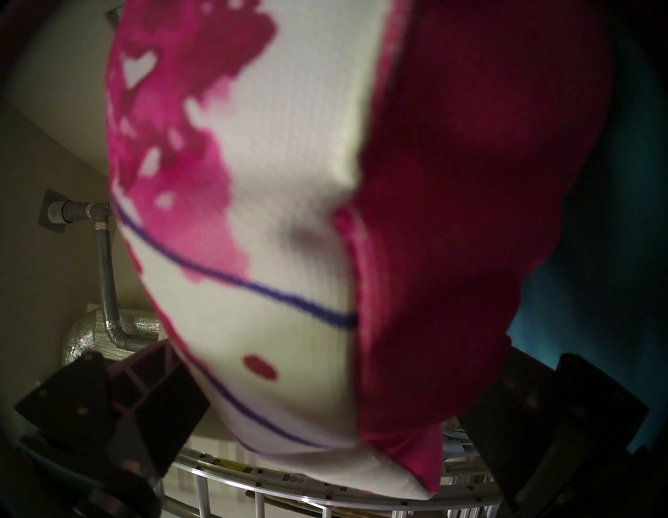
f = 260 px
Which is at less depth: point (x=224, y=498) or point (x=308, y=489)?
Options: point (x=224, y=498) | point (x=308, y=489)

point (x=308, y=489)

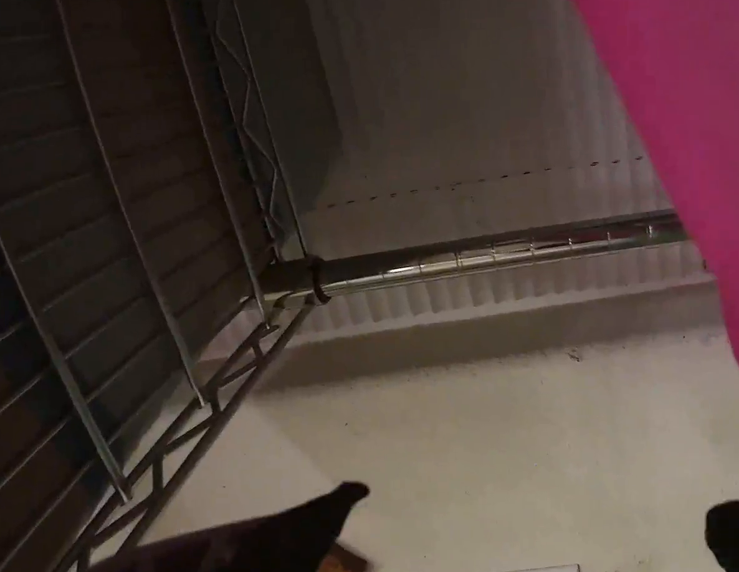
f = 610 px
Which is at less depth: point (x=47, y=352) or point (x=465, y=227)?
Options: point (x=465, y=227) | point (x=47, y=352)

point (x=47, y=352)

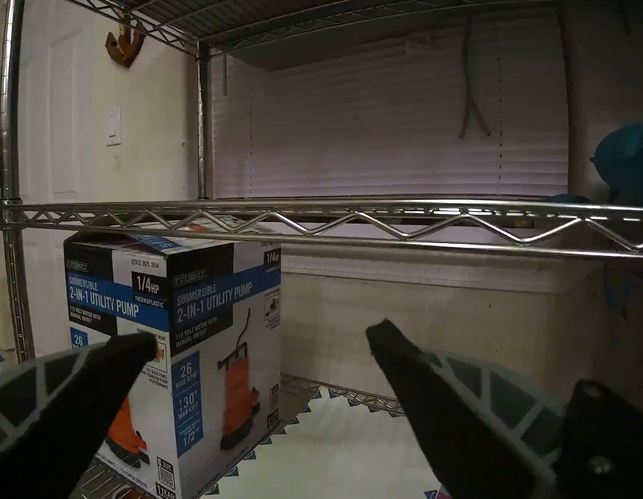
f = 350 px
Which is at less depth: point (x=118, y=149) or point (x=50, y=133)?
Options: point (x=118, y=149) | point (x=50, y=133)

point (x=118, y=149)

